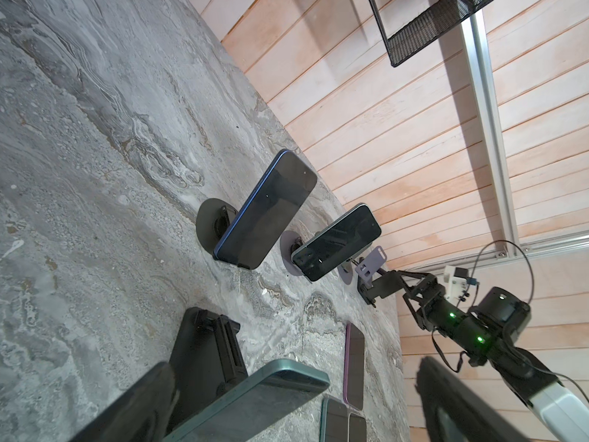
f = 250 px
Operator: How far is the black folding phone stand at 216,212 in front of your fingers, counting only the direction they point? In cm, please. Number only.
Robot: 25.2
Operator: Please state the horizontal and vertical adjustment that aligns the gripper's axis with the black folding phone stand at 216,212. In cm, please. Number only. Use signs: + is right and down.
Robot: [-10.8, 4.9]
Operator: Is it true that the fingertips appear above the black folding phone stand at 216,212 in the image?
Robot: no
